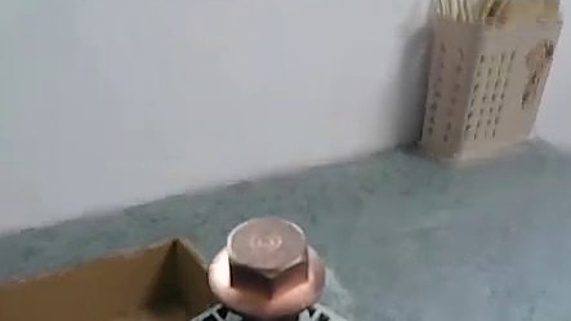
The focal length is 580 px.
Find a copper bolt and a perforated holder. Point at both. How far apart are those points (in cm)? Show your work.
Copper bolt: pixel (266, 268), depth ≈ 9.5 cm
Perforated holder: pixel (489, 68), depth ≈ 61.6 cm
Offset across the image ≈ 27.3 cm
Depth offset = 61.6 - 9.5 = 52.1 cm
Total distance = √(offset across the image² + depth offset²) = √(27.3² + 52.1²) = 58.8 cm
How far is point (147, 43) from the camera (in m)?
0.469
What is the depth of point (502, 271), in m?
0.457
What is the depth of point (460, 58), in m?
0.615
